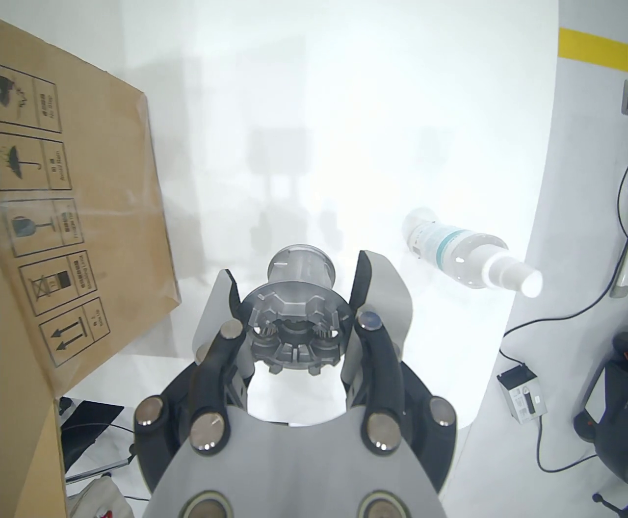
the white spray bottle at pixel (461, 255) vs the small power box at pixel (523, 393) nearer	The white spray bottle
farther from camera (the surface at (544, 461) vs the surface at (370, 345))	The surface at (544, 461)
the surface at (196, 418) z distance from camera	61 millimetres
the surface at (536, 469) z-depth	1079 millimetres
the small power box at pixel (523, 393) / the white spray bottle at pixel (461, 255) distance	1154 millimetres
the surface at (344, 242) depth from viewpoint	266 millimetres
depth to the surface at (554, 199)	788 millimetres
